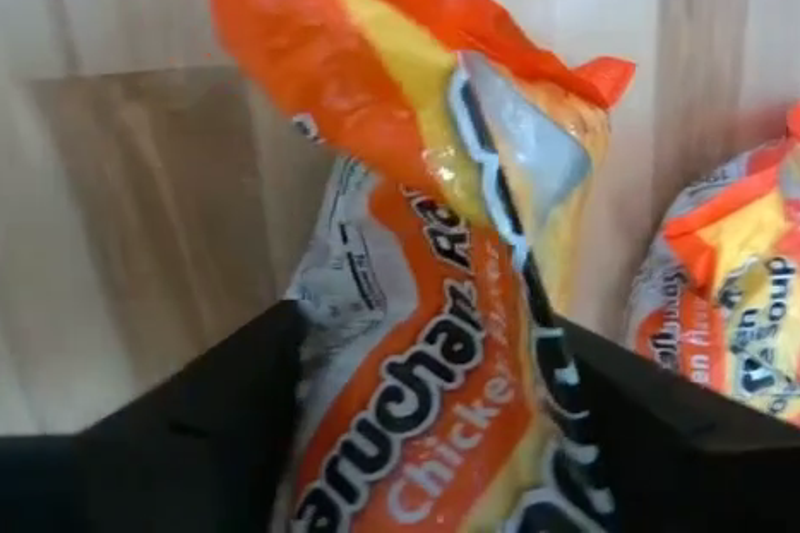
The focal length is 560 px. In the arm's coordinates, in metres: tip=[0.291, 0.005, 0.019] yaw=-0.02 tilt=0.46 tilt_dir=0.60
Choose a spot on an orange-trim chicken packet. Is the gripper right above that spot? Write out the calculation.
Orange-trim chicken packet: at (442, 345)
Where the gripper would land: (404, 327)
Offset right in the image ≈ -0.008 m, after correcting for the viewing angle (in raw pixels, the point is right of the landing spot)
Offset up in the image ≈ 0.005 m, after correcting for the viewing angle (in raw pixels, the point is below the landing spot)
Image right, in the arm's axes = (cos(yaw), sin(yaw)) = (cos(-0.02), sin(-0.02)) = (1.000, -0.020)
Image up, in the arm's axes = (-sin(yaw), cos(yaw)) = (0.020, 1.000)
Move = offset right × image right + offset up × image up = -0.008 × (1.000, -0.020) + 0.005 × (0.020, 1.000) = (-0.008, 0.005) m
Target = tip + move = (0.291, 0.005) + (-0.008, 0.005) = (0.283, 0.010) m
Length of the move = √((-0.008)² + 0.005²) = 0.009 m
Lined up (within 0.02 m)? 0.009 < 0.02, so yes
